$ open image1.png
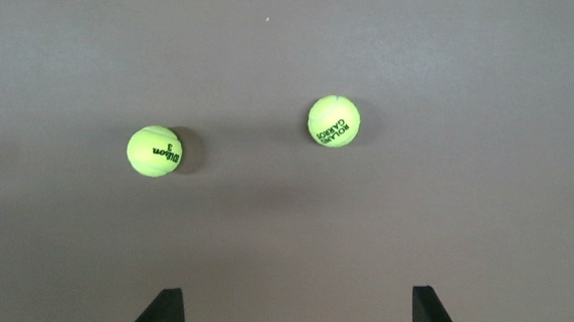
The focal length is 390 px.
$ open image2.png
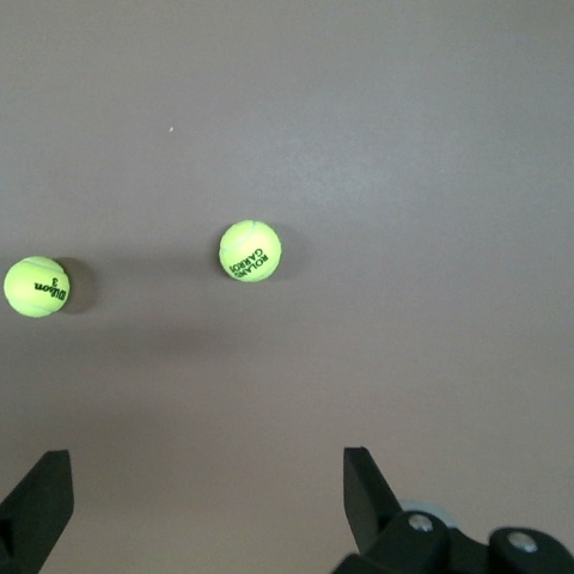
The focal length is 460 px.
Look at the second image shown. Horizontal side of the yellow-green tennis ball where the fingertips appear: right
